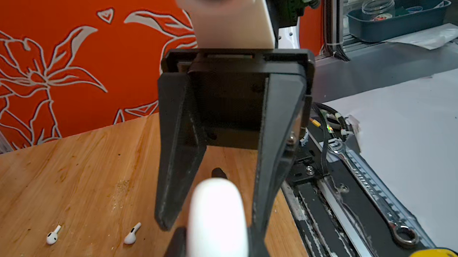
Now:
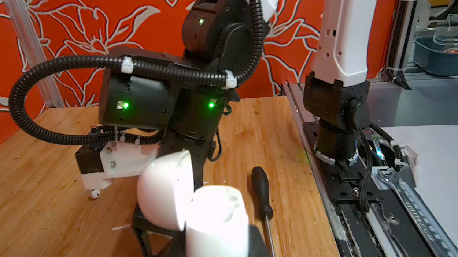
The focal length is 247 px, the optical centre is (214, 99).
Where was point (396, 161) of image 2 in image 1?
[342, 132]
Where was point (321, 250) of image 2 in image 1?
[283, 236]
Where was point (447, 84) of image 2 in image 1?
[379, 49]
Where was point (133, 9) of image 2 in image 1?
[67, 32]
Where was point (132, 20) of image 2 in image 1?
[68, 44]
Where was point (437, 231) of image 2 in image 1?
[381, 189]
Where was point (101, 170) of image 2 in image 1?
moved
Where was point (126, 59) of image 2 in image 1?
moved
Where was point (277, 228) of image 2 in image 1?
hidden
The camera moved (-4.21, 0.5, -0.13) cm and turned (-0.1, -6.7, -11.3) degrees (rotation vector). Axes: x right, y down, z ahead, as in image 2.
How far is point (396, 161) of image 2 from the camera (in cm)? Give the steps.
Match in image 1: (342, 132)
Lens distortion: small
Without the rotation = (342, 132) rotated by (0.1, 6.7, 11.3) degrees = (371, 163)
Shift in x = 371 - 396 = -25 px
Pixels from centre = 371 - 214 = 157 px
Depth = (focal length * move right - pixels from centre * move ahead) / shift = (247 * (-4.21) - 157 * (-0.13)) / (-25) = (-1039.87 - (-20.41)) / (-25) = -1019.46 / (-25) = 40.8 cm
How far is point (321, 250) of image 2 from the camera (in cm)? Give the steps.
Match in image 1: (283, 236)
Lens distortion: small, but non-square pixels can throw off triangulation
Depth by eye ~ 30.1 cm
